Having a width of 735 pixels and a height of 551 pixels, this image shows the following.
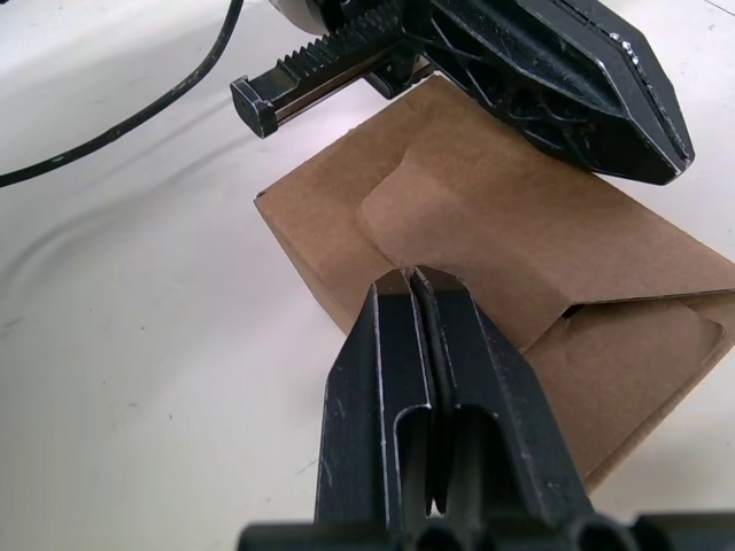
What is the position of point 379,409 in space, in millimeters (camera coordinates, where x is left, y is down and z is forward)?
(-1, 18, 61)

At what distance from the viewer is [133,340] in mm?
176

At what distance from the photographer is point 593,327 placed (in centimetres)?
9.5

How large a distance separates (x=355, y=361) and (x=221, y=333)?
0.116 metres

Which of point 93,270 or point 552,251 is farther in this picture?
point 93,270

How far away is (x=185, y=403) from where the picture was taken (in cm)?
15.9

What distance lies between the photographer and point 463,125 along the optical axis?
0.123 metres

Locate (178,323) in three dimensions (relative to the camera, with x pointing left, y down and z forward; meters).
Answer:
(0.076, 0.020, 0.177)

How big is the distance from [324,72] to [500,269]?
0.065 m

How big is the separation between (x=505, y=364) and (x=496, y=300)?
0.032 meters

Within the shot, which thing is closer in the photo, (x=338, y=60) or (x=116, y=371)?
(x=338, y=60)

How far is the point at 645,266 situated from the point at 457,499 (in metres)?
0.067

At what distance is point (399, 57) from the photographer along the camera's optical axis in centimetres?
12.3

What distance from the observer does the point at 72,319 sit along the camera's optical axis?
0.186 meters

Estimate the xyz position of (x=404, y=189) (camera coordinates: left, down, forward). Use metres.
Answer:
(-0.009, -0.021, 0.117)

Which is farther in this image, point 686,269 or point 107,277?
point 107,277

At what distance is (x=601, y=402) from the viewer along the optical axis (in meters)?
0.088

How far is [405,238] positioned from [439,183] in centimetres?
1.8

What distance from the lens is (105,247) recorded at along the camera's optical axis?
20.3 centimetres

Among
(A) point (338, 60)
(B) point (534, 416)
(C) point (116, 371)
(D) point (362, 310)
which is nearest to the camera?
(B) point (534, 416)

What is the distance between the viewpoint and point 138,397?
0.536ft

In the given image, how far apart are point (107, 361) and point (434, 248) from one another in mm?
140

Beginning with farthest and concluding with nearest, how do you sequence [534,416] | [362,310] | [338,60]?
[338,60] → [362,310] → [534,416]
